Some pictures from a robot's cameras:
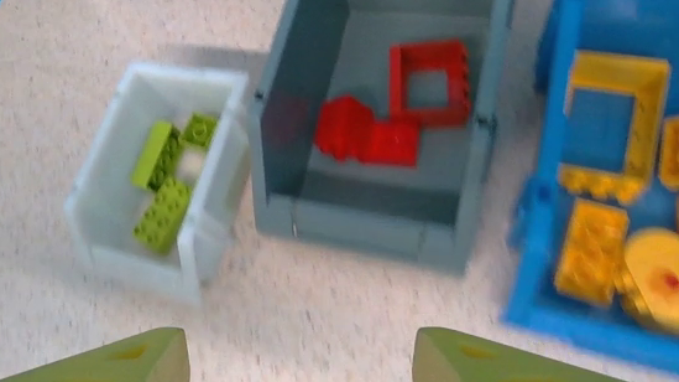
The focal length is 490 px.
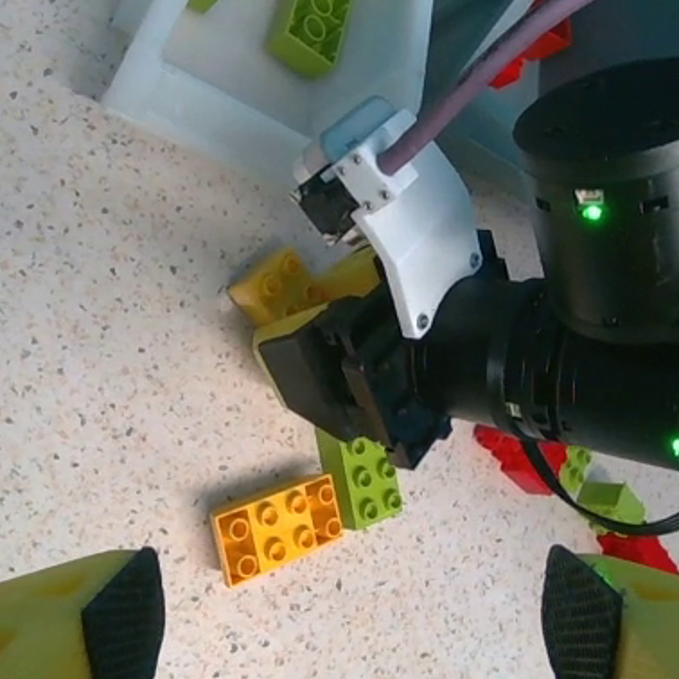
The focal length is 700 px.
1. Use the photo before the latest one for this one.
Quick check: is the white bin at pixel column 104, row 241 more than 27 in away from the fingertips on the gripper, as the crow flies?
no
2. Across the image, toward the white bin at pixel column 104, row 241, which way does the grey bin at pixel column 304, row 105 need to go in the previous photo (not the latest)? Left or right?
left
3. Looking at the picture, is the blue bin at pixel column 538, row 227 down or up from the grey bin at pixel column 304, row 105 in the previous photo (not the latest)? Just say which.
down
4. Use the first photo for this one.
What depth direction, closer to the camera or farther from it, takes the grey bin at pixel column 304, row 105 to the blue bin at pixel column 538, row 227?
closer
